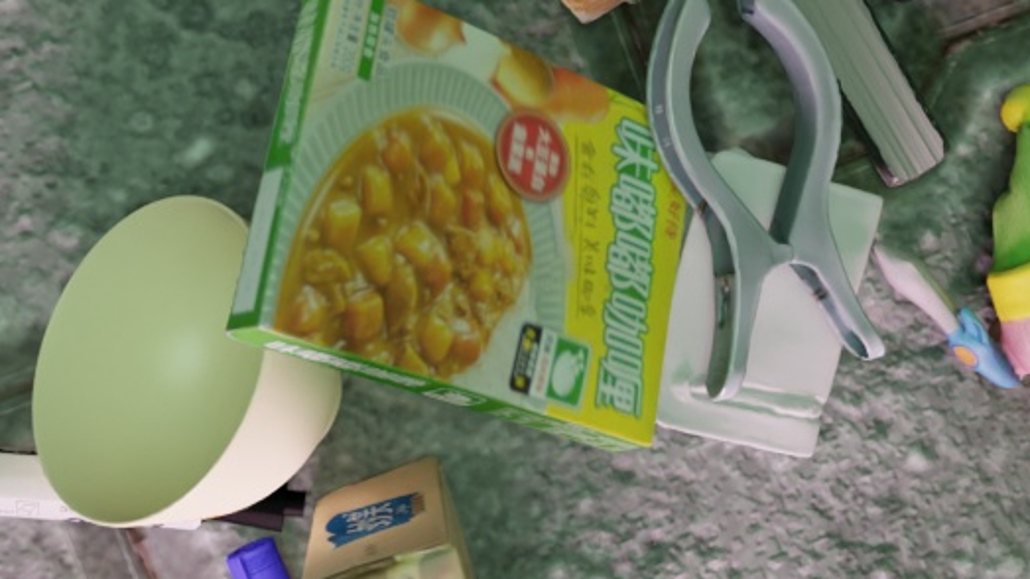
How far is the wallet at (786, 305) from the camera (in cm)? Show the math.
Opposite edges: (771, 160), (695, 437)
Real size ≈ 11.6 cm
Size in pixels = sqrt((771 - 695)^2 + (437 - 160)^2) = 287 px
Focal length ≈ 1810 px
Depth = focal length * real size / size in pixels = 1810 * 11.6 / 287 = 73.2 cm
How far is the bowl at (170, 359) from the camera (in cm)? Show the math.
Opposite edges: (187, 196), (187, 527)
Real size ≈ 12.1 cm
Size in pixels = 527 - 196 = 331 px
Depth = focal length * real size / size in pixels = 1810 * 12.1 / 331 = 66.2 cm
